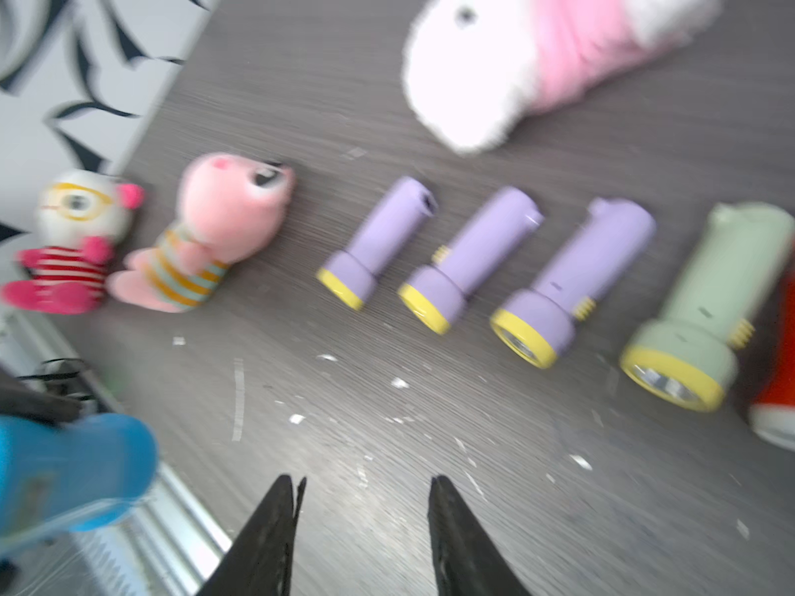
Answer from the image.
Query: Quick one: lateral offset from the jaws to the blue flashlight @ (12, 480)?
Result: 8.9 centimeters left, roughly.
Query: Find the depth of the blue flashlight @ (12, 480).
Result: Maybe 8.3 centimeters.
